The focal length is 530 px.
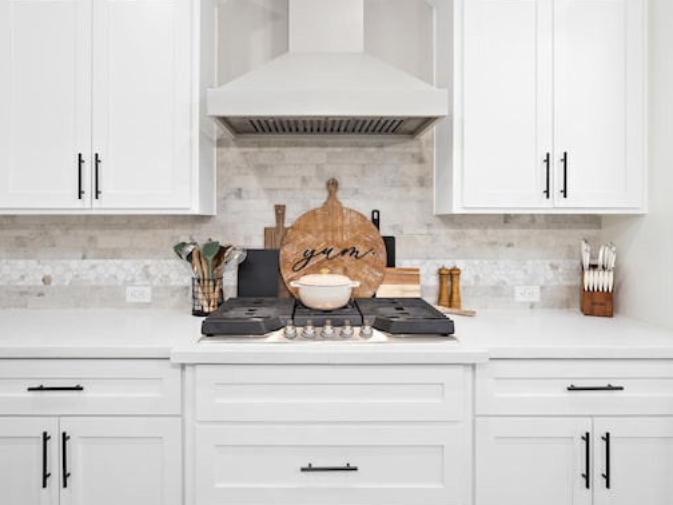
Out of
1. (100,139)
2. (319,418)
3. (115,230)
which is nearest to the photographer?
(319,418)

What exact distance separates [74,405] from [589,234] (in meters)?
2.27

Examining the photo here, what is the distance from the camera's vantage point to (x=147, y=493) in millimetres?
1747

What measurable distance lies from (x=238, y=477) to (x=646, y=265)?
1.78 meters

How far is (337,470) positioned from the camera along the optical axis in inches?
68.4

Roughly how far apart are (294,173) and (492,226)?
0.95 metres

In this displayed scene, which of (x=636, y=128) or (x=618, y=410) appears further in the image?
(x=636, y=128)

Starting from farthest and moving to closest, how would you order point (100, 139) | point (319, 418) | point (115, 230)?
point (115, 230), point (100, 139), point (319, 418)

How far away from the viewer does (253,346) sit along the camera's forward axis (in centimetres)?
175

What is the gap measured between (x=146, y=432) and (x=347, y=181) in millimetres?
1364

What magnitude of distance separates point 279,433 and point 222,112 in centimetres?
113

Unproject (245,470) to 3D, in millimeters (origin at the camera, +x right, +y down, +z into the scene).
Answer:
(-299, 712, 1733)

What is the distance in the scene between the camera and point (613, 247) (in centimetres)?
233

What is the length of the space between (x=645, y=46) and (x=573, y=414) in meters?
1.46

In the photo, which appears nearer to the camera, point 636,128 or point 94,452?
point 94,452

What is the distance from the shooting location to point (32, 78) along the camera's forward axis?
2.04m

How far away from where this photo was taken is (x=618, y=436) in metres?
1.80

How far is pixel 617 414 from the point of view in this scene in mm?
1800

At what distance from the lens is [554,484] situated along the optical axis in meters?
1.80

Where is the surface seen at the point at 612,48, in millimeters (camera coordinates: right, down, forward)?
(1091, -807, 2146)

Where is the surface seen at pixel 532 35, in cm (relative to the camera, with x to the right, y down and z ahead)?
(77, -86, 213)

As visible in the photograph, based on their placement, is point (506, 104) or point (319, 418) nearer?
point (319, 418)

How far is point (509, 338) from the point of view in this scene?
6.27 ft
